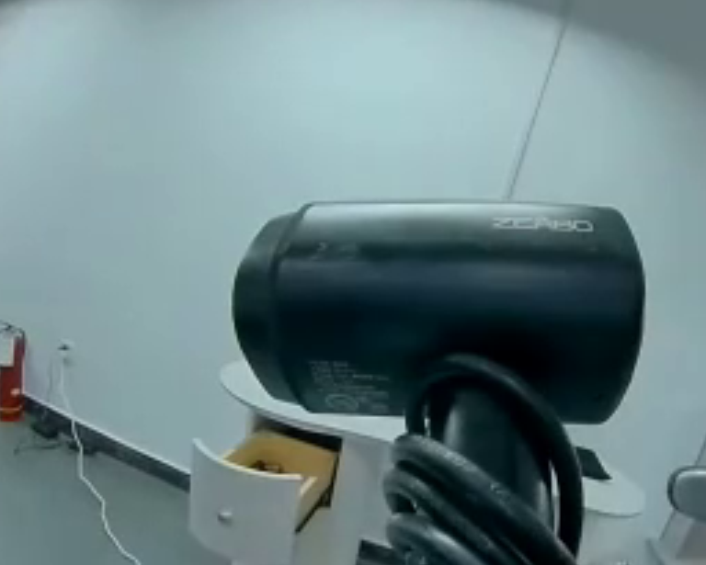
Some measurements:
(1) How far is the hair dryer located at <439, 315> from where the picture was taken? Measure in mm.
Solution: 117
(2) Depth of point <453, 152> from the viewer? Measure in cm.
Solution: 142.6
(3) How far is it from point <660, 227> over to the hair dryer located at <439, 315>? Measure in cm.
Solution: 147.8
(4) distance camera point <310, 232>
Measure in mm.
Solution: 142
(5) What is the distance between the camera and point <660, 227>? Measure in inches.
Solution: 46.7
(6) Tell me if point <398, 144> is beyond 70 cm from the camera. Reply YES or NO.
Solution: YES
